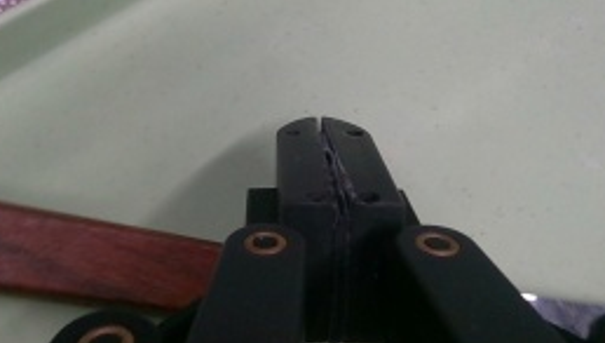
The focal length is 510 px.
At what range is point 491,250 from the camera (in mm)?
118

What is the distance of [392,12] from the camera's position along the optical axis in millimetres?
134

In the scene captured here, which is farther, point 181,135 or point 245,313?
point 181,135

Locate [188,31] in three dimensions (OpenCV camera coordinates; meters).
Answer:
(-0.028, -0.034, 0.120)

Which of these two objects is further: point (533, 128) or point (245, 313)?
point (533, 128)

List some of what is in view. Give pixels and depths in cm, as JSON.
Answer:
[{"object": "wooden handle", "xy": [59, 254], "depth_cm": 9.6}]

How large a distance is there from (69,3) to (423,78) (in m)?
0.086

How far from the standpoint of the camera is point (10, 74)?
10.6 cm

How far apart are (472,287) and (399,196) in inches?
0.76

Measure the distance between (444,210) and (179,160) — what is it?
0.199ft

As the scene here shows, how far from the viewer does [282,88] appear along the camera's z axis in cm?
12.0

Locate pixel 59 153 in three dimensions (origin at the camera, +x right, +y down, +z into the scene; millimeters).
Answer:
(-51, -4, 104)

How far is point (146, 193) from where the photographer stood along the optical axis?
0.106 meters

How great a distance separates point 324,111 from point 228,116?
0.075 feet

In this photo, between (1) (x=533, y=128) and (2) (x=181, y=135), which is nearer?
(2) (x=181, y=135)

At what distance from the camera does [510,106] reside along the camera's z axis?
0.433ft

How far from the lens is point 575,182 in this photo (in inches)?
5.07

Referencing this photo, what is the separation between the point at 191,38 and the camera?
119 millimetres
